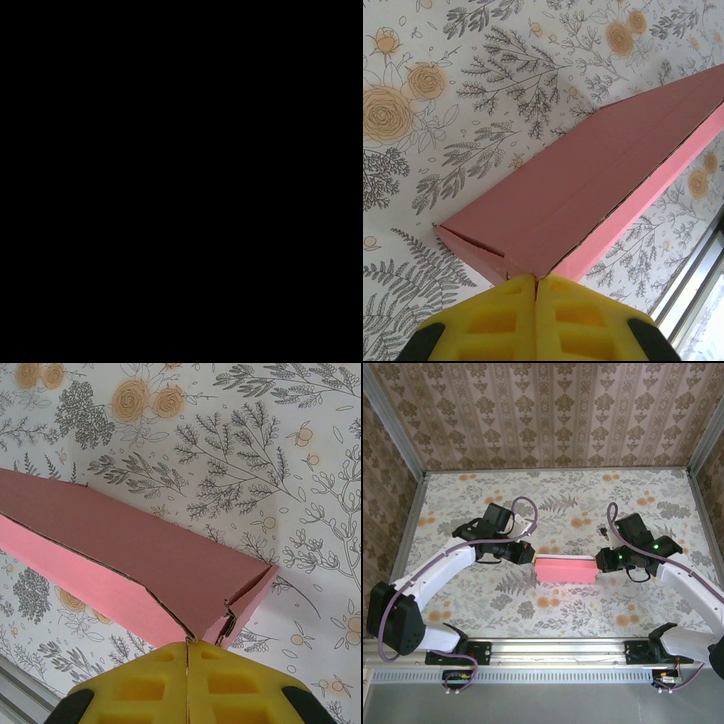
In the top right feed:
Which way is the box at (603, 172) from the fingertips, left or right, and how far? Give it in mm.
Best guess: 35 millimeters to the right.
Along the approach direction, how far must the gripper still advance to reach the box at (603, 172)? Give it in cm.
Approx. 6.8 centimeters.
